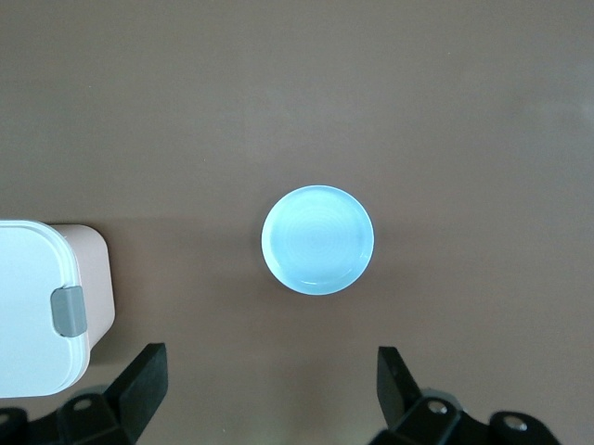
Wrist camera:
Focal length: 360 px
Prompt: How far must I push the gripper forward so the fingertips line up with the blue plate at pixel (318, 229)?
[A] 0.441 meters
[B] 0.666 meters
[C] 0.291 meters
Response: [A] 0.441 meters

Prompt: How far must I translate sideways so my jaws align with the blue plate?
[A] 0.048 meters to the right
[B] 0.048 meters to the left
Response: [A] 0.048 meters to the right

